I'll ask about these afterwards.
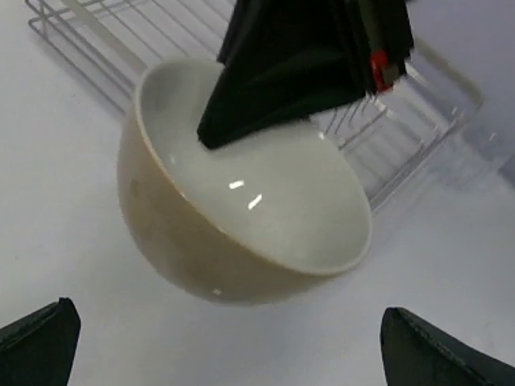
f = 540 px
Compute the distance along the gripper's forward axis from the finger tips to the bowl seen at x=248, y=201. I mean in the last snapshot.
Only counting the approach direction, the bowl seen at x=248, y=201 is forward of the fingertip plane by 0.109 m.
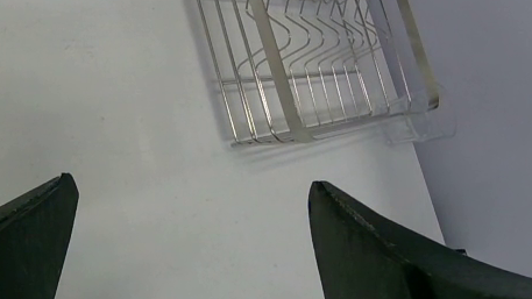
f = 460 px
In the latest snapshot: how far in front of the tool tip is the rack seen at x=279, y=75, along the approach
For the fingertips to be even with the rack seen at x=279, y=75, the arm must advance 0.202 m.
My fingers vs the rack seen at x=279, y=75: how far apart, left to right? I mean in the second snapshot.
Taken left-right from the claw, the rack seen at x=279, y=75 is located 0.063 m right.
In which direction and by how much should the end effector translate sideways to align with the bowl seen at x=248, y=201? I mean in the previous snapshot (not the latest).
The lateral offset of the bowl seen at x=248, y=201 from the gripper fingertips is 0.004 m right.
